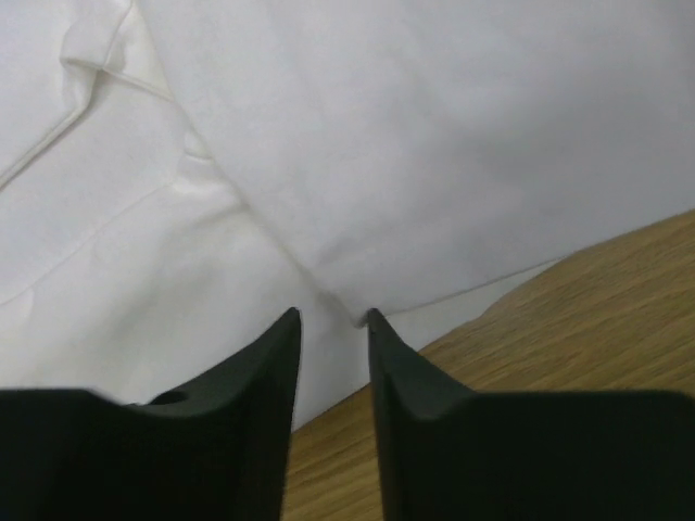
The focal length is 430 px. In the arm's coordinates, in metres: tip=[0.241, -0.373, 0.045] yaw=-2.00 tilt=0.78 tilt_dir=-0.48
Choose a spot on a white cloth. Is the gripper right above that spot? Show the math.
White cloth: at (343, 156)
Going straight down, the gripper lands at: (331, 307)
Offset right in the image ~ 0.004 m
Offset up in the image ~ 0.058 m
Image right, in the arm's axes = (cos(yaw), sin(yaw)) = (cos(-2.00), sin(-2.00)) = (-0.416, -0.909)
Image up, in the arm's axes = (-sin(yaw), cos(yaw)) = (0.909, -0.416)
Move = offset right * image right + offset up * image up = 0.004 * (-0.416, -0.909) + 0.058 * (0.909, -0.416) = (0.051, -0.028) m
Goal = tip + move = (0.241, -0.373) + (0.051, -0.028) = (0.292, -0.401) m
Length of the move = sqrt(0.051**2 + (-0.028)**2) = 0.058 m
Lined up (within 0.02 m)? 0.058 >= 0.02, so no
